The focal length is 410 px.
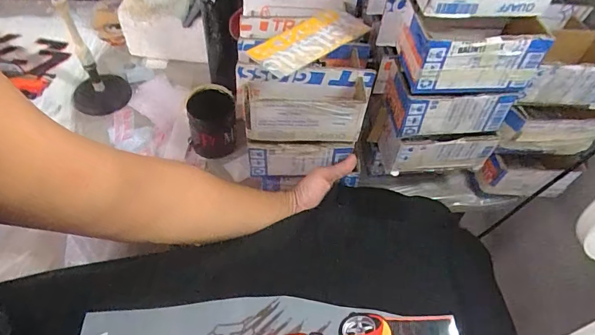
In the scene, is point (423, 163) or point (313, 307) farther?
point (423, 163)

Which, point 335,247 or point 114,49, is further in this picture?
point 114,49

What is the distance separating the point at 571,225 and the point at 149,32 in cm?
94.8

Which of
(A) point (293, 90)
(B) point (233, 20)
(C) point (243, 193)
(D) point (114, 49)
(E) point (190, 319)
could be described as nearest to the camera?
(E) point (190, 319)

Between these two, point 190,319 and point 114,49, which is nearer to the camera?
point 190,319

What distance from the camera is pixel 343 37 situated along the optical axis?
0.594 meters

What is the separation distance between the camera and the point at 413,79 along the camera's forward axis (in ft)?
1.728

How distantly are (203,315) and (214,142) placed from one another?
1.154 ft

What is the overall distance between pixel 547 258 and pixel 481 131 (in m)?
0.404

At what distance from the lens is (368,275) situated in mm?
528

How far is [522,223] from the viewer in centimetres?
83.0

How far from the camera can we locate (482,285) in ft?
1.648

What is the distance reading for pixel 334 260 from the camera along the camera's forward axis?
539 mm

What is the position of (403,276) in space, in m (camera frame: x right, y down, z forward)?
(0.136, 0.140, 0.524)

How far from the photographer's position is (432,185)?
743 mm

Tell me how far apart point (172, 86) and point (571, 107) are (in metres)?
0.735

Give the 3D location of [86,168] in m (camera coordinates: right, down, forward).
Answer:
(-0.171, 0.001, 0.332)

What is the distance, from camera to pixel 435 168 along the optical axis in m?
0.669

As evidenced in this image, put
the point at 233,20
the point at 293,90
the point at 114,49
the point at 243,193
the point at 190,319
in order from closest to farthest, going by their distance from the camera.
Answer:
1. the point at 190,319
2. the point at 243,193
3. the point at 293,90
4. the point at 233,20
5. the point at 114,49

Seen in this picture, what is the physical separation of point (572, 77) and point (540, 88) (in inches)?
1.69

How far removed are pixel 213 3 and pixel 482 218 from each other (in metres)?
0.622

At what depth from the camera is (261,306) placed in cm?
46.1

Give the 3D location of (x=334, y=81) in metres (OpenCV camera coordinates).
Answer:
(0.051, -0.118, 0.566)
